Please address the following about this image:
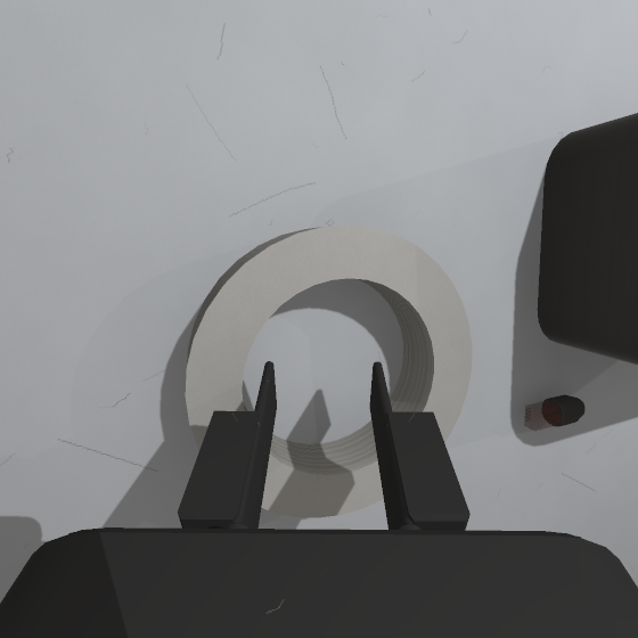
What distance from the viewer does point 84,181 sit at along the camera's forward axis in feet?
0.407

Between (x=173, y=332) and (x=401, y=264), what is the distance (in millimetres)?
88

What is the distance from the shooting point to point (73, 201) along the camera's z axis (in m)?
0.124

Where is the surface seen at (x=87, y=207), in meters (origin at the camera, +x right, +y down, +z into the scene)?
(-0.077, -0.037, 0.126)

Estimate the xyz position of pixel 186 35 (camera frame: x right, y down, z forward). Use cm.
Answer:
(-4.4, -9.4, 12.5)

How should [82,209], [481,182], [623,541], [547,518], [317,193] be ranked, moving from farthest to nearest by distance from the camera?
[623,541]
[547,518]
[481,182]
[317,193]
[82,209]

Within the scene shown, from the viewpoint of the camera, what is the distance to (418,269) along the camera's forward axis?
0.462ft

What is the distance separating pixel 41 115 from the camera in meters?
0.117

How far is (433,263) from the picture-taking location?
0.467 ft

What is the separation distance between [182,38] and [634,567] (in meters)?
0.403

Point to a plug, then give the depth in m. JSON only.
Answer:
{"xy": [554, 412], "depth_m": 0.196}

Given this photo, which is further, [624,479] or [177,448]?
[624,479]

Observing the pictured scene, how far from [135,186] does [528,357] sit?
19.7cm

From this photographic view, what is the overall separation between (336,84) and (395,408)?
13.4cm

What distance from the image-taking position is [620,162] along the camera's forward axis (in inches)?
5.81

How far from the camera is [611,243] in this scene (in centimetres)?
15.5

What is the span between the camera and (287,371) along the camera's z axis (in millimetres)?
158
